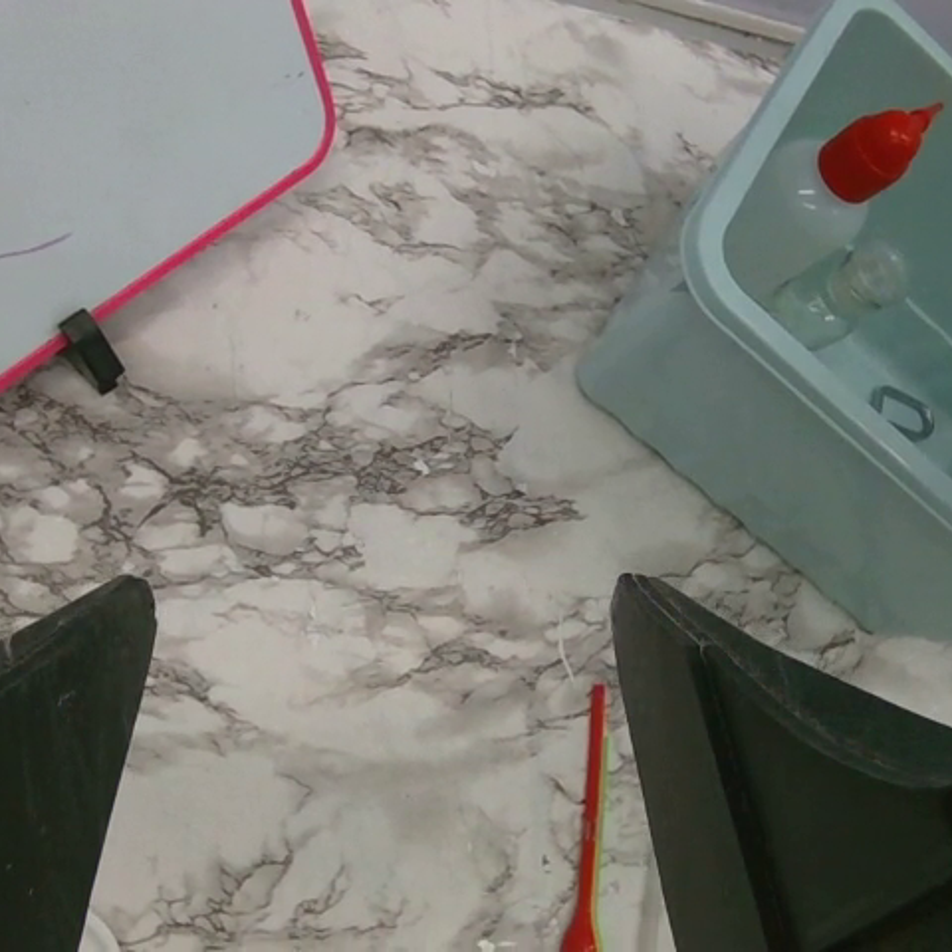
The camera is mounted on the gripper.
the red cap span across:
3.0 cm
the red cap long side:
6.1 cm
the teal bin camera range:
37.5 cm
